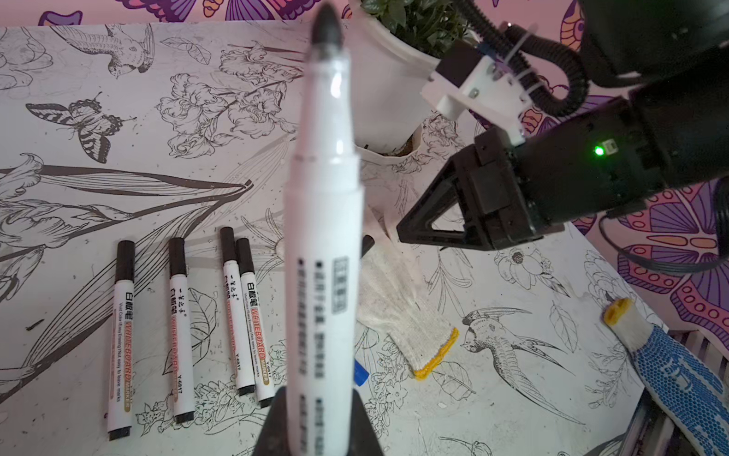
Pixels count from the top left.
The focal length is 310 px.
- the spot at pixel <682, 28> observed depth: 15.3 centimeters
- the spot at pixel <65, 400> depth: 18.1 centimeters
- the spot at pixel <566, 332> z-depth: 42.5 centimeters
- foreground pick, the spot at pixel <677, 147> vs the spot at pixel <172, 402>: the spot at pixel <677, 147>
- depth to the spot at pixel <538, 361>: 38.2 centimeters
